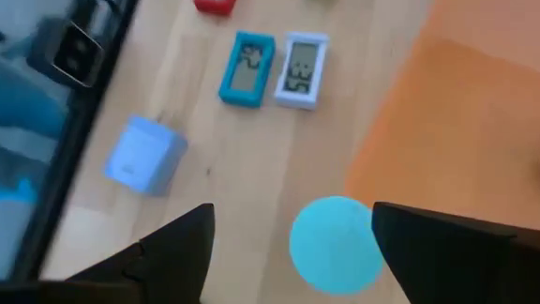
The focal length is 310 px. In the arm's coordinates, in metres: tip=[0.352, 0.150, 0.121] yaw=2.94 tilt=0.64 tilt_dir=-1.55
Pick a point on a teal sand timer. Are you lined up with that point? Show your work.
Teal sand timer: at (335, 243)
Going straight down, the gripper lands at: (302, 224)
Error right in the image ≈ 0.015 m
Error up in the image ≈ -0.008 m
Image right, in the arm's axes = (cos(yaw), sin(yaw)) = (cos(2.94), sin(2.94)) = (-0.980, 0.200)
Image up, in the arm's axes = (-sin(yaw), cos(yaw)) = (-0.200, -0.980)
Move = error right × image right + error up × image up = 0.015 × (-0.980, 0.200) + (-0.008) × (-0.200, -0.980) = (-0.013, 0.011) m
New position = tip + move = (0.352, 0.150) + (-0.013, 0.011) = (0.339, 0.161) m
Distance to move = √((-0.013)² + 0.011²) = 0.017 m
Lined up (within 0.02 m)? 0.017 < 0.02, so yes
